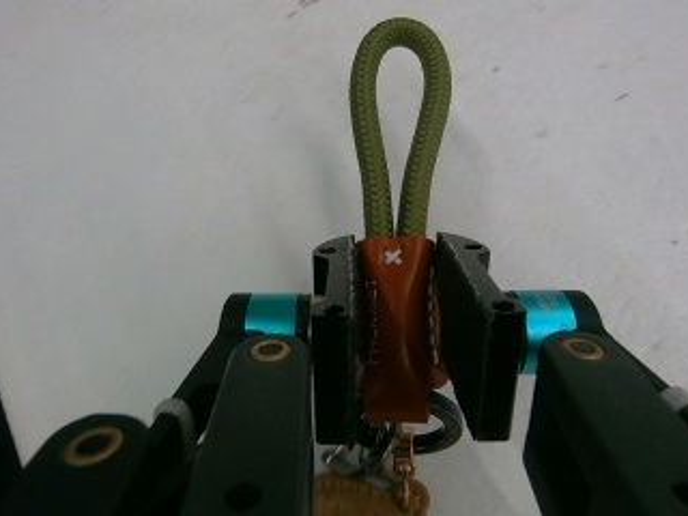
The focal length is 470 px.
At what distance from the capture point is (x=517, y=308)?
0.075m

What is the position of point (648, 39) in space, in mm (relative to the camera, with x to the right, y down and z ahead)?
(112, -80, 170)

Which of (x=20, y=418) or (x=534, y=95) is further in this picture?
(x=534, y=95)

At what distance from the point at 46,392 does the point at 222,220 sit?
74mm

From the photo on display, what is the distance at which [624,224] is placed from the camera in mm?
143

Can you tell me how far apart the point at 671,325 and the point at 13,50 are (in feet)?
0.875

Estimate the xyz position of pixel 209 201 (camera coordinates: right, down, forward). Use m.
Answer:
(-0.046, -0.020, 0.161)

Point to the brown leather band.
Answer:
[394,323]

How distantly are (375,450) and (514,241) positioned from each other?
80 mm

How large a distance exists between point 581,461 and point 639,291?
0.099 meters

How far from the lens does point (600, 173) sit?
15.1cm

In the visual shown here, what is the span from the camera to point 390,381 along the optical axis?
95mm

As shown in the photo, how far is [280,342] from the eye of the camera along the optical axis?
0.232 ft

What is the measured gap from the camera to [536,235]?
0.475 ft

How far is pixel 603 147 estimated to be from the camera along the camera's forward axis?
6.08 inches

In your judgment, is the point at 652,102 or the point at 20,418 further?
the point at 652,102

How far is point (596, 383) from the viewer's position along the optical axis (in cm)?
6.1

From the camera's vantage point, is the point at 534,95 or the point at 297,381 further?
the point at 534,95
